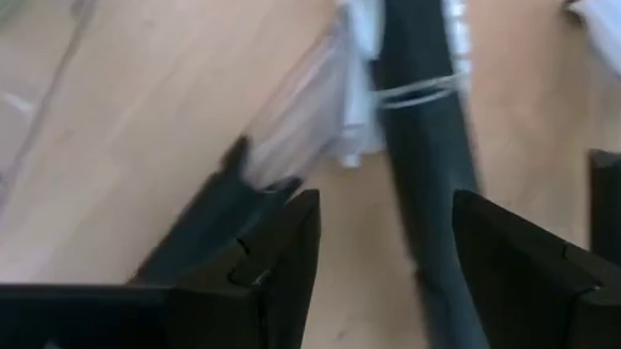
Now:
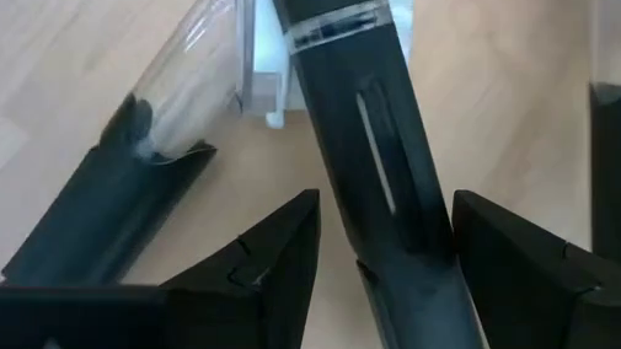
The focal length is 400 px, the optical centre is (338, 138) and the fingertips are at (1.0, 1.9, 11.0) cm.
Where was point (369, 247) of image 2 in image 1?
[430, 262]
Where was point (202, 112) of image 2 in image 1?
[299, 152]
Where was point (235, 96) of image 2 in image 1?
[326, 141]
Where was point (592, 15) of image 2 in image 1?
[589, 90]
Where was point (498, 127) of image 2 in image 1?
[513, 178]
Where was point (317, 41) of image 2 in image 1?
[403, 102]
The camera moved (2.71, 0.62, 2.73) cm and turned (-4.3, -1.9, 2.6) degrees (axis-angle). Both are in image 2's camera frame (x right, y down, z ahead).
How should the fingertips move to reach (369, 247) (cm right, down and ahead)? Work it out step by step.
In image 1: (430, 262)
Lens distortion: small
With the camera's turn undone = (430, 262) rotated by (4.3, 1.9, -2.6) degrees = (447, 226)
Shift in x = 447 - 369 = 78 px
Pixels from centre = 447 - 338 = 109 px
Depth = (focal length * move right - pixels from centre * move ahead) / shift = (400 * 2.71 - 109 * 2.73) / 78 = (1084 - 297.57) / 78 = 786.43 / 78 = 10.1 cm
Right of the camera = (x - centre x) * depth / focal length = (369 - 338) * 10.1 / 400 = 0.8 cm
Down from the camera = (y - centre y) * depth / focal length = (247 - 138) * 10.1 / 400 = 2.8 cm
Offset = (right, down, depth) - fingertips = (0.8, 2.8, 10.1) - (1.0, 1.9, 11.0) = (-0.2, 0.9, -0.9) cm
Between the fingers? yes
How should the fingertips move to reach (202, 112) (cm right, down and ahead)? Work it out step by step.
In image 1: (299, 152)
Lens distortion: small
With the camera's turn undone = (299, 152) rotated by (4.3, 1.9, -2.6) degrees = (312, 123)
Shift in x = 312 - 202 = 110 px
Pixels from centre = 312 - 338 = -26 px
Depth = (focal length * move right - pixels from centre * move ahead) / shift = (400 * 2.71 - (-26) * 2.73) / 110 = (1084 - (-70.98)) / 110 = 1154.98 / 110 = 10.5 cm
Right of the camera = (x - centre x) * depth / focal length = (202 - 338) * 10.5 / 400 = -3.6 cm
Down from the camera = (y - centre y) * depth / focal length = (112 - 138) * 10.5 / 400 = -0.7 cm
Offset = (right, down, depth) - fingertips = (-3.6, -0.7, 10.5) - (1.0, 1.9, 11.0) = (-4.6, -2.6, -0.5) cm
Between the fingers? no
